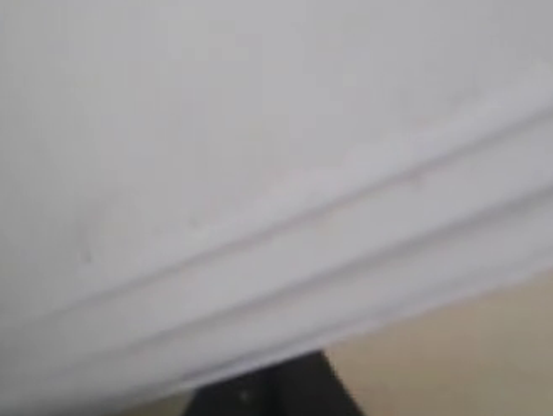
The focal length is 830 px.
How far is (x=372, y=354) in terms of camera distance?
16.4 centimetres

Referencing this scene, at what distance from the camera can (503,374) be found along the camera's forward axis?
0.15 metres

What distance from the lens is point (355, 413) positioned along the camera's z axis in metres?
0.09

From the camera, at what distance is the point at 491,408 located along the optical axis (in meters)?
0.15

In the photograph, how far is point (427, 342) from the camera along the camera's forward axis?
15.9cm

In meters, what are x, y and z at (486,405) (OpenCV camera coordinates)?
(0.038, 0.036, 0.155)

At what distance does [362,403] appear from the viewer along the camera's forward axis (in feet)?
0.54

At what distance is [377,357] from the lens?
16.3 centimetres

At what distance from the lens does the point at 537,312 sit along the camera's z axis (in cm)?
15.0

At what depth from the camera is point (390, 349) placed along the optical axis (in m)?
0.16
